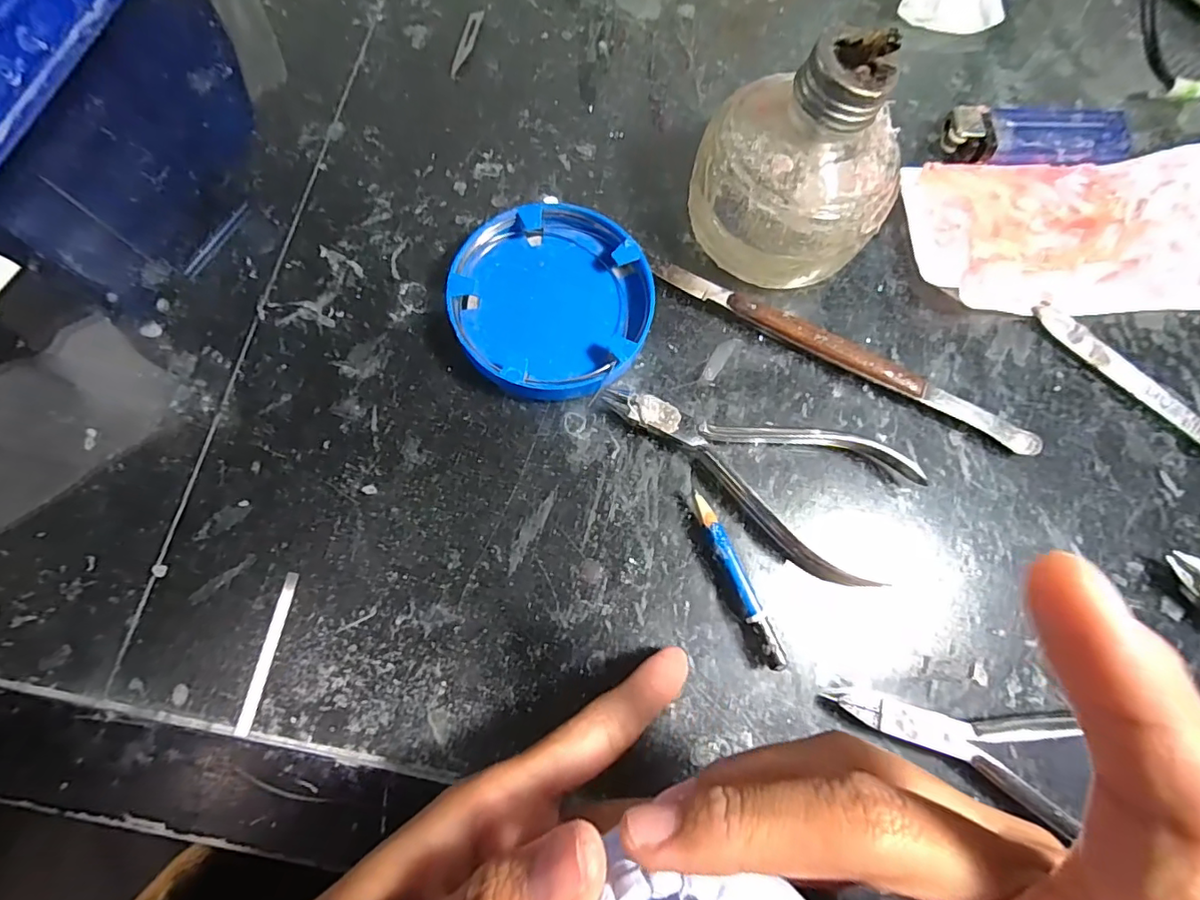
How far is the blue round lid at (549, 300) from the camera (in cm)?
22.0
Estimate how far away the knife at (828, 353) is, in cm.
22.2
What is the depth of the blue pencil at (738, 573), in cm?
19.9
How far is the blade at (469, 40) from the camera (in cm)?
26.1
